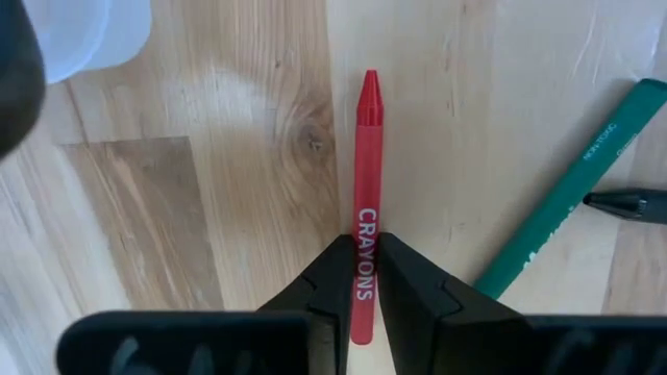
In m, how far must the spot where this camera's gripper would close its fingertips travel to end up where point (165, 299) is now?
0.073

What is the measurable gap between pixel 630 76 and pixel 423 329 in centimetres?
8.9

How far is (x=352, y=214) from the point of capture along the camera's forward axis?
10.5cm

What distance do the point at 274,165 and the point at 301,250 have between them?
1.15 inches

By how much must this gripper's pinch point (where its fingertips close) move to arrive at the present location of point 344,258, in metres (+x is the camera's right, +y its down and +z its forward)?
(-0.008, -0.002, -0.026)

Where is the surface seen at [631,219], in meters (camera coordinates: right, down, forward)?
(0.085, 0.008, 0.096)

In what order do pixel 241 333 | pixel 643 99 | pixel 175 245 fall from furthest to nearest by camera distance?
pixel 175 245 > pixel 643 99 > pixel 241 333

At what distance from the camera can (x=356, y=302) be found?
0.352 feet

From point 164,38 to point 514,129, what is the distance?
101 mm

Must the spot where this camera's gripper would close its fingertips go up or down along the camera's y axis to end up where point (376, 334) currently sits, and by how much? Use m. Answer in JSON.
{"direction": "down", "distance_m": 0.032}

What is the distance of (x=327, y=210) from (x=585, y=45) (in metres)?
0.083

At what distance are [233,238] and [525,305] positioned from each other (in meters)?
0.099

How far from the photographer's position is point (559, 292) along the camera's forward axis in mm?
110

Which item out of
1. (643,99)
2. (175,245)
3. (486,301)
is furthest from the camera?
(175,245)

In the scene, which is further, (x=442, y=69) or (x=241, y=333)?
(x=442, y=69)

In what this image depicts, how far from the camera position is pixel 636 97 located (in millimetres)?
89

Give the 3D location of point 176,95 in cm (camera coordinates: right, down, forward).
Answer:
(-4.6, -2.7, 9.6)

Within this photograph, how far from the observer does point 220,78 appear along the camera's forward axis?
0.310 feet

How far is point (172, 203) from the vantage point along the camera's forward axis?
0.106 m

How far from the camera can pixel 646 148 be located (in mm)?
94

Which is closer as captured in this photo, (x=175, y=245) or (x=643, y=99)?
(x=643, y=99)

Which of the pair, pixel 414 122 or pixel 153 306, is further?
pixel 153 306

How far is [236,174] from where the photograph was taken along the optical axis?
0.103 meters

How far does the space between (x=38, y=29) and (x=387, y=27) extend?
74 millimetres

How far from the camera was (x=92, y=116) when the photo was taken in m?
0.099

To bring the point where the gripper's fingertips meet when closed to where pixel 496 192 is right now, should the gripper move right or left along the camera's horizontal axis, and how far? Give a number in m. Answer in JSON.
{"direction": "right", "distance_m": 0.038}

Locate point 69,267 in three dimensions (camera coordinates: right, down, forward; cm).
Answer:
(-9.2, 2.6, 11.5)
